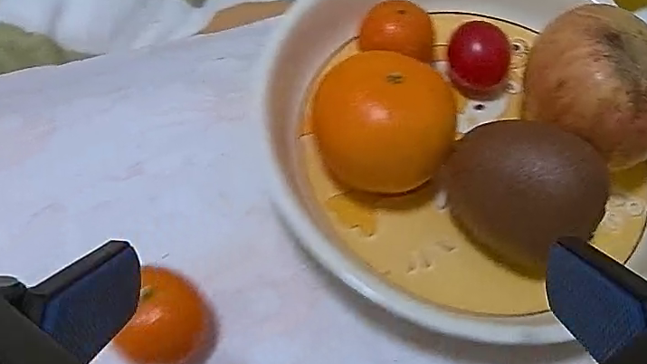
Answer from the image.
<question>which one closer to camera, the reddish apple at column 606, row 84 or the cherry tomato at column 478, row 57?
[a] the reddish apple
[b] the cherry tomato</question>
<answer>[a] the reddish apple</answer>
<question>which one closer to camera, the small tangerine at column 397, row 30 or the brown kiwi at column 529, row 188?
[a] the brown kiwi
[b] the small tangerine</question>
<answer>[a] the brown kiwi</answer>
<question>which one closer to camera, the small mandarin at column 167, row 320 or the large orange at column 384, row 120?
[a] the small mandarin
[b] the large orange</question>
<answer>[a] the small mandarin</answer>
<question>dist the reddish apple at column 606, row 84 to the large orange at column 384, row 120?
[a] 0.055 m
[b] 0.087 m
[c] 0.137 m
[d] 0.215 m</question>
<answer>[b] 0.087 m</answer>
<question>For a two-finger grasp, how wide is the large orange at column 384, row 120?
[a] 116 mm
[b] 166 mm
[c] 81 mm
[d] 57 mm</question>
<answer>[d] 57 mm</answer>
